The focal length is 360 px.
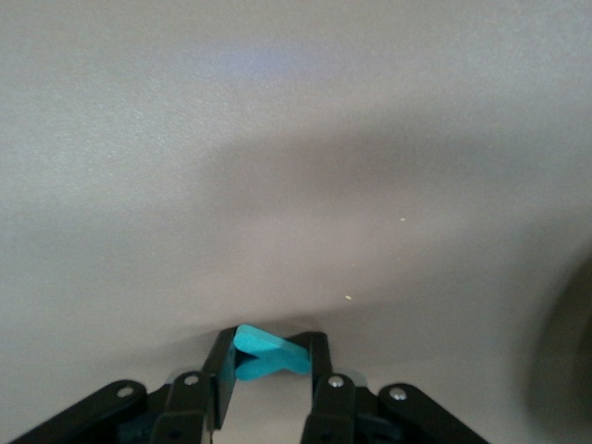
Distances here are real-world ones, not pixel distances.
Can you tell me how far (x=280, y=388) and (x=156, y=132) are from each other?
12.3 cm

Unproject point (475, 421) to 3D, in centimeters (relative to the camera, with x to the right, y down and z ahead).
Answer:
(8.3, 9.2, 16.5)

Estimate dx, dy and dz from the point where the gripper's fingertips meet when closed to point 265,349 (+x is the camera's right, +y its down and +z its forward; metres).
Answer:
(-0.003, -0.007, -0.015)

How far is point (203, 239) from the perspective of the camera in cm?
14.8

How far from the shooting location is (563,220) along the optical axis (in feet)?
0.473

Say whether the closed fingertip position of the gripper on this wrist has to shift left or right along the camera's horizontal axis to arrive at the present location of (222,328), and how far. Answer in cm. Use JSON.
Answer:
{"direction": "left", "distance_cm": 2.2}

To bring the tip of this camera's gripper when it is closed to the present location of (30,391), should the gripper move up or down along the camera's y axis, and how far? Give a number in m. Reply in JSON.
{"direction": "down", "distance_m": 0.019}

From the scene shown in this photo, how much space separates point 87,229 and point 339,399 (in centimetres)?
12.0

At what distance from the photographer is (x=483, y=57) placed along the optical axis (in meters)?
0.132

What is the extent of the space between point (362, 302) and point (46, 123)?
0.146m

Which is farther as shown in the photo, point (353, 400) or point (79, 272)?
point (79, 272)

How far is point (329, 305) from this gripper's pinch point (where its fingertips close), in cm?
3.6

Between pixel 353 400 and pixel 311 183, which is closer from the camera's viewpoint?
pixel 353 400

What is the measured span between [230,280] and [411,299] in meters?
0.077

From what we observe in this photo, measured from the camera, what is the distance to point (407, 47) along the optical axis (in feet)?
0.432

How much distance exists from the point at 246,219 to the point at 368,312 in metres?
0.065

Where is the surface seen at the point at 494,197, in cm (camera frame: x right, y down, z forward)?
(7.9, -1.0, 14.3)

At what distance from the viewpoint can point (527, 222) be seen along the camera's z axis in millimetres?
145

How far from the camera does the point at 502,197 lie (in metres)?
0.143

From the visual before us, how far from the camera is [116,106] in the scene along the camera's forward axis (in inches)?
5.42

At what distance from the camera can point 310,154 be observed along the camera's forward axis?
0.140 meters

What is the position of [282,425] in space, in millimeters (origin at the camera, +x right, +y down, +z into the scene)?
(-7, 95, 167)

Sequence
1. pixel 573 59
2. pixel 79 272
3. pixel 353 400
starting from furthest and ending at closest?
pixel 79 272 → pixel 573 59 → pixel 353 400

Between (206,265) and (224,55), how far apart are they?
8.3 cm

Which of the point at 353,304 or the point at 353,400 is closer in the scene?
the point at 353,400

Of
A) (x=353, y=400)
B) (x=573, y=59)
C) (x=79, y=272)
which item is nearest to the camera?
(x=353, y=400)

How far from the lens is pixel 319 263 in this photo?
0.491 feet
